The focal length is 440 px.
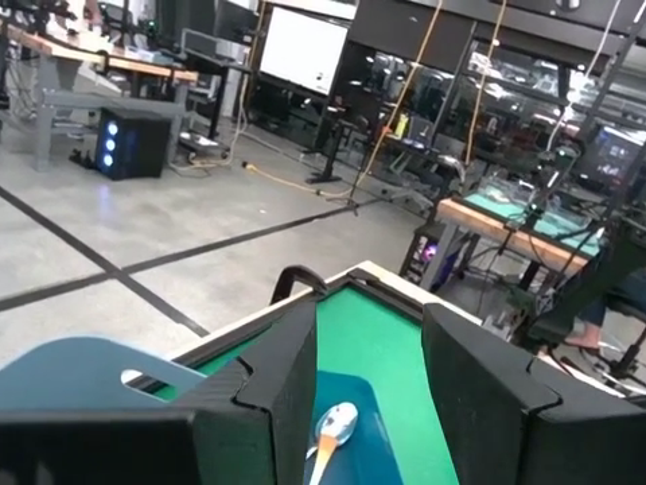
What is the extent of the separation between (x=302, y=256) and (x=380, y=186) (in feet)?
7.936

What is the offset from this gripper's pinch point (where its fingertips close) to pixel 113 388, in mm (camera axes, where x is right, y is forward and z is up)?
(-200, 282, -111)

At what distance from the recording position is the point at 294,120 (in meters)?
5.488

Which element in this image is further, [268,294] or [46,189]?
[46,189]

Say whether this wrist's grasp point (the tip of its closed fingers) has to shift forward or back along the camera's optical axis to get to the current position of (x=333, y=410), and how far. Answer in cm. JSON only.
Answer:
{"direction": "forward", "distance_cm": 42.5}

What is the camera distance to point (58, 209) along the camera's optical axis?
246.0 centimetres

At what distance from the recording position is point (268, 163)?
465.7 cm

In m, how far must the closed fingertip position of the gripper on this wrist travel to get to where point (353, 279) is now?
0.836

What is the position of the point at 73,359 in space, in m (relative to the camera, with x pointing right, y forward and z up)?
(-0.215, 0.376, -0.100)

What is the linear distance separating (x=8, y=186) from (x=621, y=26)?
4662mm

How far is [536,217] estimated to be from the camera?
6.814ft

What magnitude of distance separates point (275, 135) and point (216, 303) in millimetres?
3986

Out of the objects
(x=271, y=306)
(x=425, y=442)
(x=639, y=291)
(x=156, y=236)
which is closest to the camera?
(x=425, y=442)

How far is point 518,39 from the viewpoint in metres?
4.096

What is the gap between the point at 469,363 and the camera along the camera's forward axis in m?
0.077

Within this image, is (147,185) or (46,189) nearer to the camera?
(46,189)

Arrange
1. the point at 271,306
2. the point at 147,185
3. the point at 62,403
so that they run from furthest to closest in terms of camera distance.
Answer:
the point at 147,185 → the point at 271,306 → the point at 62,403

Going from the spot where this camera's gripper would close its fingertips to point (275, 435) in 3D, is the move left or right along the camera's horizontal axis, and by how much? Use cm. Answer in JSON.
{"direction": "left", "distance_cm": 1.9}

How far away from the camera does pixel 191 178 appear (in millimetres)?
3573

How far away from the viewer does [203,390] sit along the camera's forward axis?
0.211 feet

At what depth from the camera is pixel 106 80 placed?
10.241ft

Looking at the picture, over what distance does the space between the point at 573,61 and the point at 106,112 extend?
391.5cm

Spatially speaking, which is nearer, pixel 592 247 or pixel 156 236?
pixel 592 247

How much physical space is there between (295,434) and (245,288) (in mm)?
2307

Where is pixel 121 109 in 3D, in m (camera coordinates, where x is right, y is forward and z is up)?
(-1.378, 2.998, 0.908)

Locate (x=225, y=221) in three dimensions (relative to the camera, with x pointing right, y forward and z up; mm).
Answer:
(-678, 3041, 145)

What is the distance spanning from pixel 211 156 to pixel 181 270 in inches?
82.92
